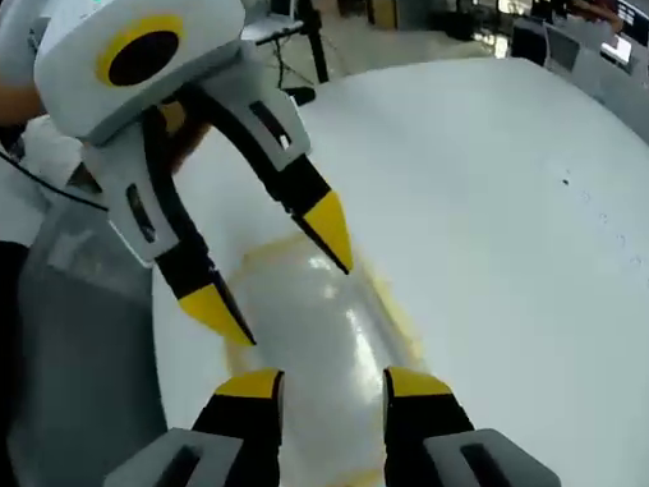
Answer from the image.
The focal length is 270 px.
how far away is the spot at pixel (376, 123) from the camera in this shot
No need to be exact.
41 centimetres
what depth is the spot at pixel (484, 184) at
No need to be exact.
30 centimetres
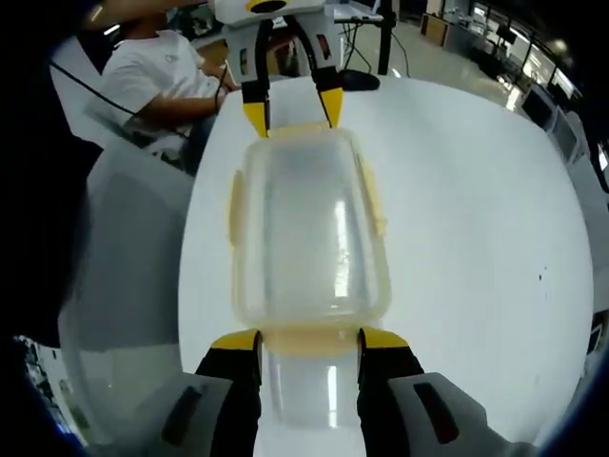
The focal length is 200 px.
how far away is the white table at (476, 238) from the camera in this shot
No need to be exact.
21 centimetres
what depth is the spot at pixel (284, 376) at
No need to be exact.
19 centimetres
